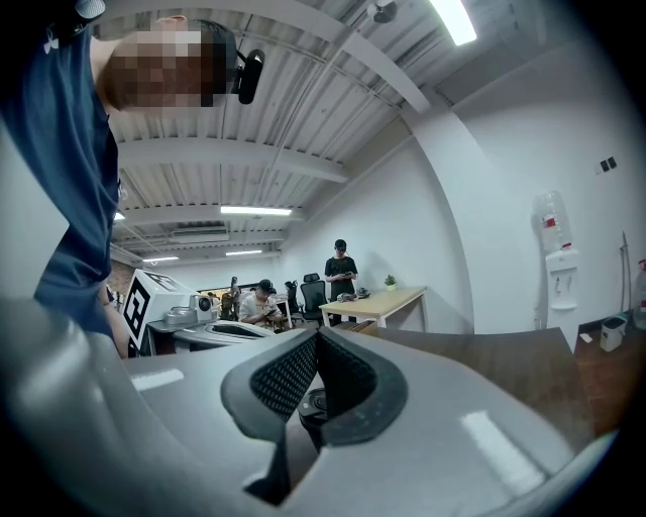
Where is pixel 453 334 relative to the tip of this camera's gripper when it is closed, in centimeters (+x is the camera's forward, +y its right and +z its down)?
(38.1, 58.3, 30.4)

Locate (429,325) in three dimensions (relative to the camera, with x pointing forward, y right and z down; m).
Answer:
(1.585, 1.378, 0.931)

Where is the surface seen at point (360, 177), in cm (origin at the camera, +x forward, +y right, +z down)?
(222.7, 62.9, -120.1)

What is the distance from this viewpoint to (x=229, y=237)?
13.575ft

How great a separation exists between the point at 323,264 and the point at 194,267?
4422 mm

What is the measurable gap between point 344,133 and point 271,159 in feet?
3.517

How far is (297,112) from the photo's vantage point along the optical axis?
1.182 meters

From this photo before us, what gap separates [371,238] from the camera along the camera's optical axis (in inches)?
89.87

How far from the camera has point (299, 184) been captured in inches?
110.09

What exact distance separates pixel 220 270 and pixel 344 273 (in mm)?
4563

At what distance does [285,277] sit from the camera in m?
5.683

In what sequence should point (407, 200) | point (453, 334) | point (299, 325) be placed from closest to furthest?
point (453, 334), point (407, 200), point (299, 325)

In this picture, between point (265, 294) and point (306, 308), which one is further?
point (306, 308)

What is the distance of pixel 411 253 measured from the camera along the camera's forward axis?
5.850 ft

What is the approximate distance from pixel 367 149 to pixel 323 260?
92.03 inches

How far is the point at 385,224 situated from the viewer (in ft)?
6.772

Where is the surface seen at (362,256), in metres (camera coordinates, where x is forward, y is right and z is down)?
(2.479, 0.694, 0.071)

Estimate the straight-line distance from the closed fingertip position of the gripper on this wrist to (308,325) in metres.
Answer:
3.786

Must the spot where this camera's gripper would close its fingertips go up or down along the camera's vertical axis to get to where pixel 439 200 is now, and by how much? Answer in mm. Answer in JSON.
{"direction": "up", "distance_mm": 642}

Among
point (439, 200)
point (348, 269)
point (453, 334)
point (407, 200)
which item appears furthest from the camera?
point (348, 269)

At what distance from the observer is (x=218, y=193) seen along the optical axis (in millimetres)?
2378

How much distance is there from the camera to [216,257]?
4.406 metres

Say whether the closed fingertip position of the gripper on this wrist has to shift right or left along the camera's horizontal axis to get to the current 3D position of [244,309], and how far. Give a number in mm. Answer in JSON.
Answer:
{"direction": "left", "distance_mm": 858}

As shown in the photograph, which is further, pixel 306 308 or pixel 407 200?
pixel 306 308

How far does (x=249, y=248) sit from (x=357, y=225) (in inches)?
157.85

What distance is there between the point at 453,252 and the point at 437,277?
34.0 cm

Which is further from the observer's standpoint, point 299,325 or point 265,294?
point 299,325
